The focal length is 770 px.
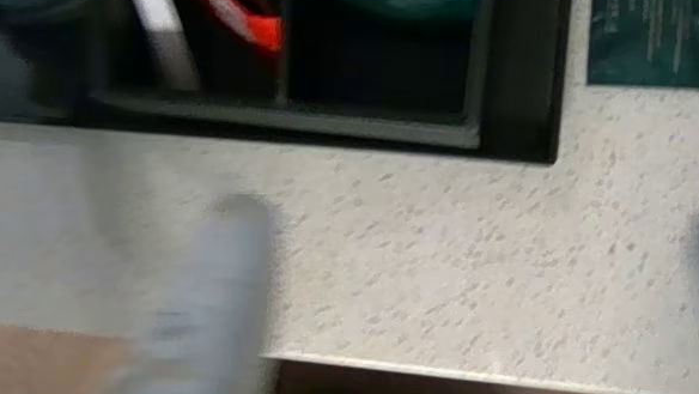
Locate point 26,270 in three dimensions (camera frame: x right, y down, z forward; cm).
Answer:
(-16.0, 3.7, 39.8)

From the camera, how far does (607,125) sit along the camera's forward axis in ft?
1.158

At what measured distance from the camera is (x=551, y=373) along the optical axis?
0.353 metres

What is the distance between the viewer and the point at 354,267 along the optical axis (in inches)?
14.56

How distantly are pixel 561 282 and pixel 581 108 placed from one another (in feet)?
0.266

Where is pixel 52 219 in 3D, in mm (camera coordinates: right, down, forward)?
(-146, 12, 397)

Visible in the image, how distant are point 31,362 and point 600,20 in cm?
118.0

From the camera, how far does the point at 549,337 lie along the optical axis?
0.352 metres

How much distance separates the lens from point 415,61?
0.349m

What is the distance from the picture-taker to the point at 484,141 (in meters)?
0.353

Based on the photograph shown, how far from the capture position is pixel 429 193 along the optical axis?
36.5 cm

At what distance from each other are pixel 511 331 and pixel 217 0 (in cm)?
19.4

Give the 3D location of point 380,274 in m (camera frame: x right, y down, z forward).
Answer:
(0.015, 0.038, 0.368)

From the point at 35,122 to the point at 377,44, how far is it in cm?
17.1

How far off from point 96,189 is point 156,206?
1.23 inches

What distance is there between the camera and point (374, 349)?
0.367 metres

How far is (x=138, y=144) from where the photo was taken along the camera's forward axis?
1.282 feet

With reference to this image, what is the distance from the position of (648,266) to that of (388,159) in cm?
13.1
